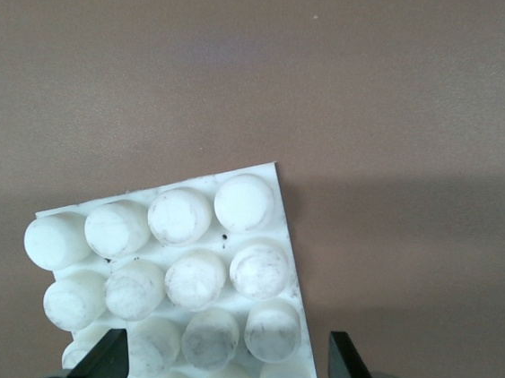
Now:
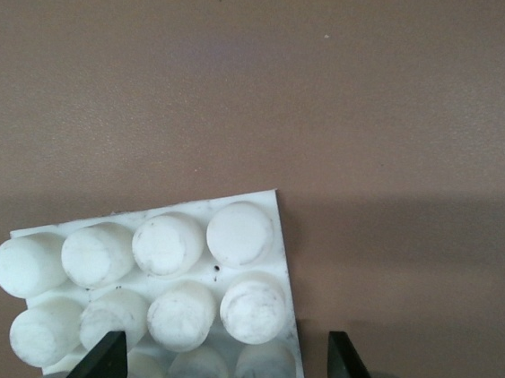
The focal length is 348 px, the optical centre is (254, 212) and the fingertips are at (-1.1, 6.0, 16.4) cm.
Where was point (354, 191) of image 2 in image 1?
[347, 160]
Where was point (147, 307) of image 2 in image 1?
[164, 274]
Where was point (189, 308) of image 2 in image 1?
[202, 272]
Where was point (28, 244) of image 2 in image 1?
[54, 222]
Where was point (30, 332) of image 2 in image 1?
[61, 300]
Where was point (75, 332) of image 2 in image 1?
[102, 299]
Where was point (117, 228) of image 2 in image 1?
[132, 204]
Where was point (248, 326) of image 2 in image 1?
[255, 284]
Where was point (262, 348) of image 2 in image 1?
[269, 304]
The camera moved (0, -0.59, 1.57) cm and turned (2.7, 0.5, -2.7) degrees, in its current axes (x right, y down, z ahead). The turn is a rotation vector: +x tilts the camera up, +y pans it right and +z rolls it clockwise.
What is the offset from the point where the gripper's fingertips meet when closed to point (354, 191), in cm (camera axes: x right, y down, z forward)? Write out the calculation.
In image 1: (347, 160)
Lens distortion: small
With the camera's turn undone = (347, 160) rotated by (-2.7, -0.5, 2.7) degrees = (345, 181)
Disparity in y = 181 − 191 = -10 px
Pixels from centre = 181 − 212 = -31 px
Depth = (focal length × move down − pixels from centre × move ahead) / disparity = (348 × (-0.59) − (-31) × 1.57) / (-10) = (-205.32 − (-48.67)) / (-10) = -156.65 / (-10) = 15.7 cm
Right of the camera = (x − centre x) × depth / focal length = (354 − 254) × 15.7 / 348 = 4.5 cm
Down from the camera = (y − centre y) × depth / focal length = (191 − 212) × 15.7 / 348 = -0.9 cm
From the fingertips = (right, down, depth) − fingertips = (4.5, -0.9, 15.7) − (-1.1, 6.0, 16.4) = (5.6, -6.9, -0.7) cm
Between the fingers? no
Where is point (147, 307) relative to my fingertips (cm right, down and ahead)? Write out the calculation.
In image 1: (164, 274)
Lens distortion: small
With the camera's turn undone = (164, 274) rotated by (-2.7, -0.5, 2.7) degrees = (157, 287)
Disparity in y = 287 − 307 = -20 px
Pixels from centre = 287 − 212 = 75 px
Depth = (focal length × move down − pixels from centre × move ahead) / disparity = (348 × (-0.59) − 75 × 1.57) / (-20) = (-205.32 − 117.75) / (-20) = -323.07 / (-20) = 16.2 cm
Right of the camera = (x − centre x) × depth / focal length = (147 − 254) × 16.2 / 348 = -5.0 cm
Down from the camera = (y − centre y) × depth / focal length = (307 − 212) × 16.2 / 348 = 4.4 cm
From the fingertips = (right, down, depth) − fingertips = (-5.0, 4.4, 16.2) − (-1.1, 6.0, 16.4) = (-3.9, -1.6, -0.2) cm
Between the fingers? maybe
